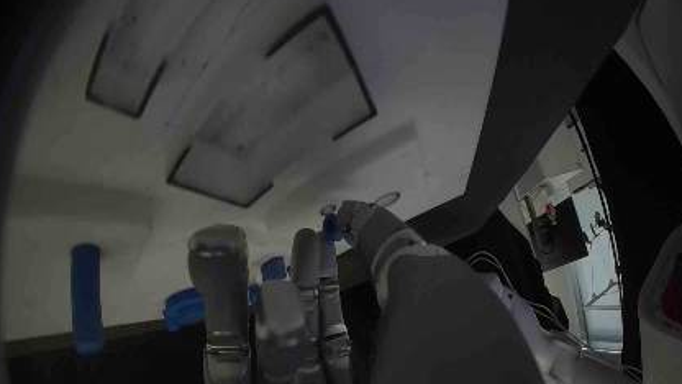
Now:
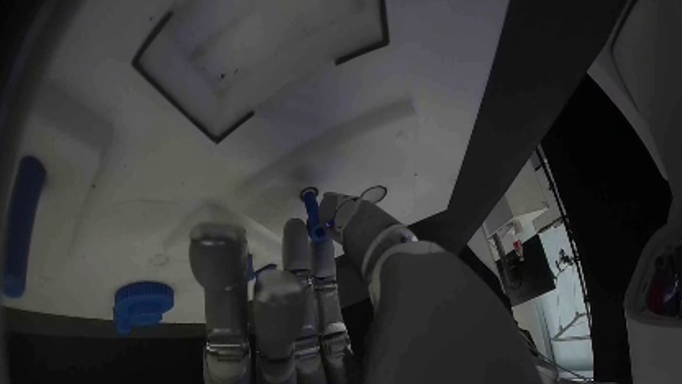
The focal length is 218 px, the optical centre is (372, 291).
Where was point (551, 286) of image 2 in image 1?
[584, 253]
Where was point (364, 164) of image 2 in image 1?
[375, 181]
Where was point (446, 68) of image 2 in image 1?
[444, 93]
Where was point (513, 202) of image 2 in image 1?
[545, 164]
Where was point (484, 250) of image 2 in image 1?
[515, 212]
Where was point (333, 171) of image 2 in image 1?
[348, 191]
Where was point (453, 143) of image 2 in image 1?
[461, 146]
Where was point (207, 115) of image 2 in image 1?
[234, 191]
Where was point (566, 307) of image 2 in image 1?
[600, 274]
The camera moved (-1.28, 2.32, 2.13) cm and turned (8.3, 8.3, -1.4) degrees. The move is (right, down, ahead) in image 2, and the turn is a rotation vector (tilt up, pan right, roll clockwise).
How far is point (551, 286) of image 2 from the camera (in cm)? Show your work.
Match in image 1: (584, 253)
Lens distortion: too large to triangulate
Estimated depth ≈ 115.5 cm
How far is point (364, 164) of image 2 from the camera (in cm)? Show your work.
Match in image 1: (375, 181)
Lens distortion: too large to triangulate
Estimated depth ≈ 12.6 cm
